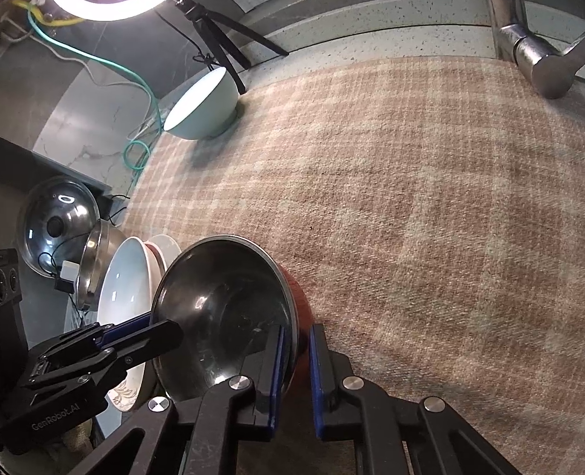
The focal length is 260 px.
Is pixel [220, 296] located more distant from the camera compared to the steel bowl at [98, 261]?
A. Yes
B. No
B
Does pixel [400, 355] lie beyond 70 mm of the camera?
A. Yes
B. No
A
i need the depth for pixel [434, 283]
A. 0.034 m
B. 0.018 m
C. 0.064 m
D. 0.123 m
D
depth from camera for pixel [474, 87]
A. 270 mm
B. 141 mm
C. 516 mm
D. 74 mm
B
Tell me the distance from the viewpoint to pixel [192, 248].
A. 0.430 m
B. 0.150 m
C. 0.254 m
B
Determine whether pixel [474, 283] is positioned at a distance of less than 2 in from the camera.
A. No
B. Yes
A
